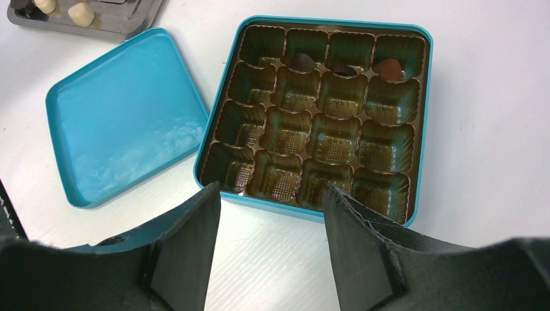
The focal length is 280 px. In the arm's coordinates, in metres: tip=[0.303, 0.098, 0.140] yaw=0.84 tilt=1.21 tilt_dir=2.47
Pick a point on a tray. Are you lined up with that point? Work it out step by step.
Tray: pixel (312, 129)
Spot straight below the gripper: (287, 208)
Gap right in the image ≈ 0.022 m
Gap up in the image ≈ 0.077 m
Image right, in the arm's axes = (cos(yaw), sin(yaw)) = (cos(0.84), sin(0.84)) = (0.667, 0.745)
Image up, in the arm's axes = (-sin(yaw), cos(yaw)) = (-0.745, 0.667)
Move = gap right · image right + gap up · image up = 0.022 · (0.667, 0.745) + 0.077 · (-0.745, 0.667) = (-0.043, 0.068) m
New position = tip + move = (0.303, 0.098) + (-0.043, 0.068) = (0.260, 0.166) m
Length of the move = √((-0.043)² + 0.068²) = 0.080 m
Lined up (within 0.02 m)? 0.080 ≥ 0.02, so no
